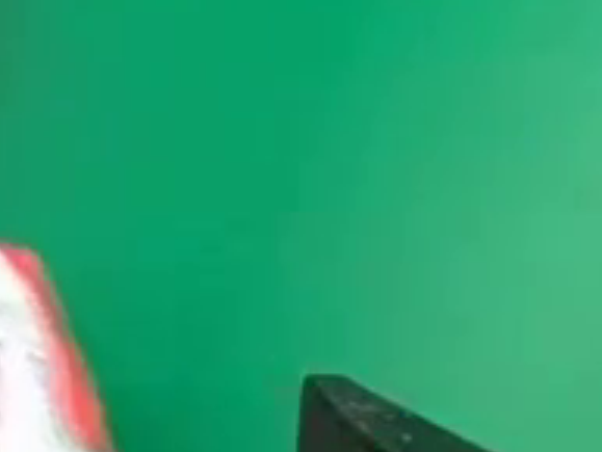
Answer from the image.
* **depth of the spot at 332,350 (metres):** 0.191
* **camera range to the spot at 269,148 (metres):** 0.198
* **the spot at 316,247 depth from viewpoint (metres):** 0.195
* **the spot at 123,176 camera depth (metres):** 0.193
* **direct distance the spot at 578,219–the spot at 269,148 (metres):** 0.056
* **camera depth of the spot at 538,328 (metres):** 0.197
